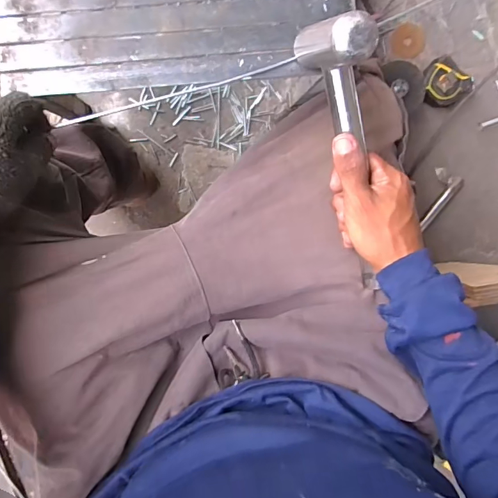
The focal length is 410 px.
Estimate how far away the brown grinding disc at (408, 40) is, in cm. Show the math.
Opposite edges: (388, 40), (425, 40)
Actual span ≈ 7.0 cm
Span in the image = 425 − 388 = 37 px
Depth = focal length × actual span / span in the image = 410 × 7.0 / 37 = 77.6 cm
